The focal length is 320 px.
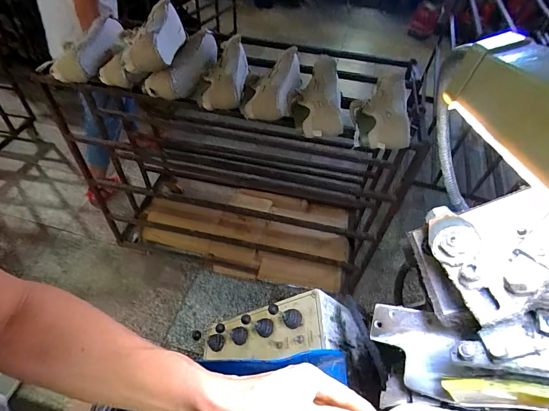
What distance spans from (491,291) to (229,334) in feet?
1.98

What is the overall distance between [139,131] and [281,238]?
819mm

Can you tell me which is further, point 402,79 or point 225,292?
point 225,292

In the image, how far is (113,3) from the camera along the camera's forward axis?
132.8 centimetres

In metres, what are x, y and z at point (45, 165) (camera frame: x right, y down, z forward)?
(-1.450, -0.256, 2.046)

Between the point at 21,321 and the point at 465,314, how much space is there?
42.6 centimetres

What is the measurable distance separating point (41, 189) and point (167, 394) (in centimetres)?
211.5

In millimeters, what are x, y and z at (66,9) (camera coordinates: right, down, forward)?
(-816, -773, 1269)

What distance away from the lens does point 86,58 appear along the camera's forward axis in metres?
0.96

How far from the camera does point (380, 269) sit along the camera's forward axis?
5.113 feet

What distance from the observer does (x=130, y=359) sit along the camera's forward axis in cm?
31.1

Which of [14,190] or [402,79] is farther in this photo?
[14,190]

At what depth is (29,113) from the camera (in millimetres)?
2270

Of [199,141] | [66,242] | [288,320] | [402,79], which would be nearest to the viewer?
[288,320]

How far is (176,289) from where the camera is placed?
1.54m

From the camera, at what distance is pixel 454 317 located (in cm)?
31.5

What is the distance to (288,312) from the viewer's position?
2.231ft

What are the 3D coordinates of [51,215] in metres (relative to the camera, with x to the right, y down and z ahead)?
(-1.244, 0.054, 1.803)

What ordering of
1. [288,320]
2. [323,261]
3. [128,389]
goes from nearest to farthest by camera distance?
1. [128,389]
2. [288,320]
3. [323,261]

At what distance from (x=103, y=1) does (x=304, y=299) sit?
4.561 feet

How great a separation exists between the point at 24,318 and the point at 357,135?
0.74m

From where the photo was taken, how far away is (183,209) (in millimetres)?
1676
